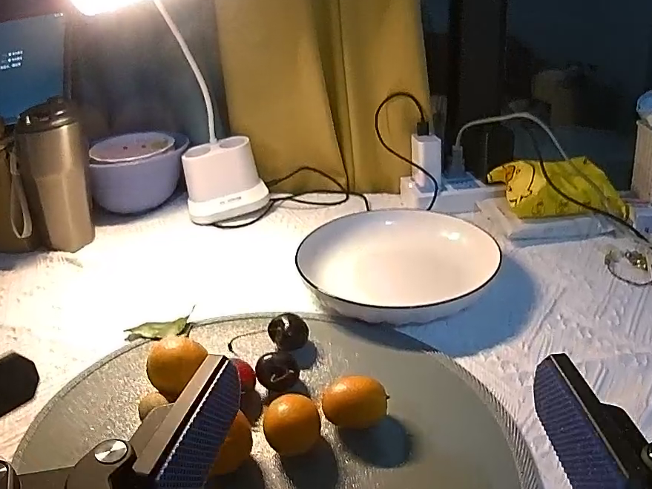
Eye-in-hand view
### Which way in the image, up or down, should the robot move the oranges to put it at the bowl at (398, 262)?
Up

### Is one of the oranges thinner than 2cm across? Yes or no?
No

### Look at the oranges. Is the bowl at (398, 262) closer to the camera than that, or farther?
Farther

